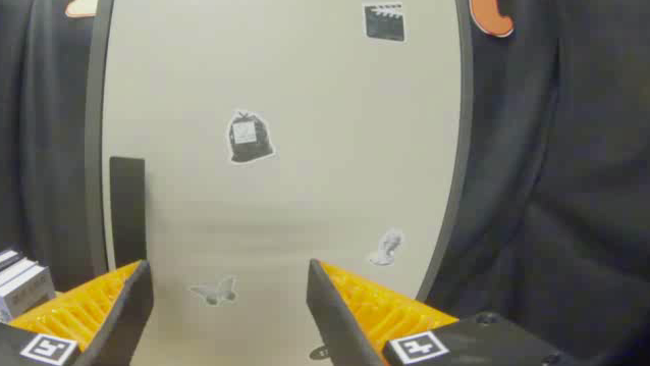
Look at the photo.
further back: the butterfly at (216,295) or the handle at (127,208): The butterfly
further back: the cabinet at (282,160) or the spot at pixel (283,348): The spot at pixel (283,348)
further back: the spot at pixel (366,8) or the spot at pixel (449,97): The spot at pixel (449,97)
